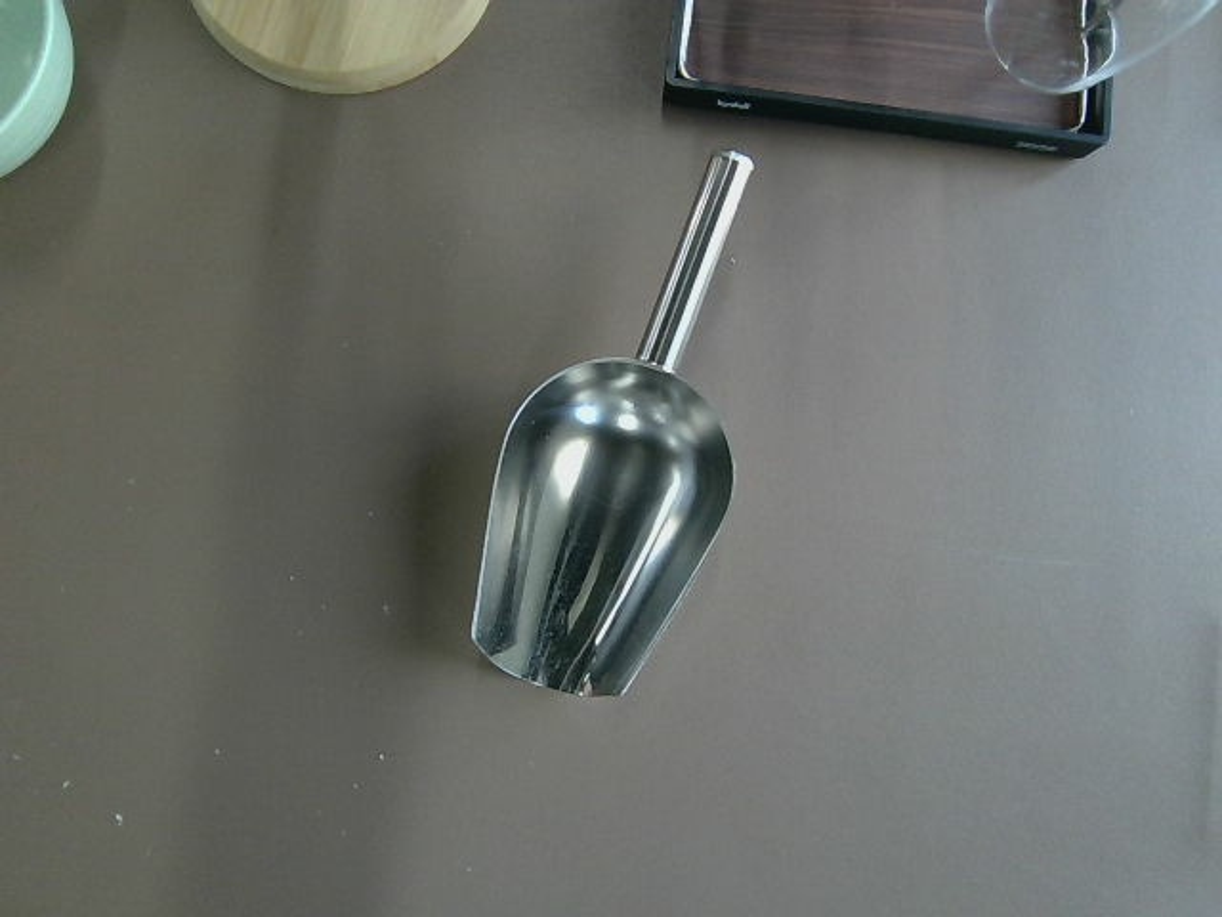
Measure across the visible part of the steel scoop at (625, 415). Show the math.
True span ~ 8.2 cm
Endpoints: (532, 392), (726, 441)
Span in pixels = sqrt((726 - 532)**2 + (441 - 392)**2) = 200 px
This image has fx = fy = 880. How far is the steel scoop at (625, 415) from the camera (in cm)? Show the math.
Distance from the camera = focal length * true span / span in pixels = 880 * 8.2 / 200 = 36.1 cm
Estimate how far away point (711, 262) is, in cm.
36.3
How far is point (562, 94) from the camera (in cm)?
41.9
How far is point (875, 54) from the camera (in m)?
0.422
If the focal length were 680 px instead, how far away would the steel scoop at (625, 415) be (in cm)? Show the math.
Distance from the camera = focal length * true span / span in pixels = 680 * 8.2 / 200 = 27.9 cm
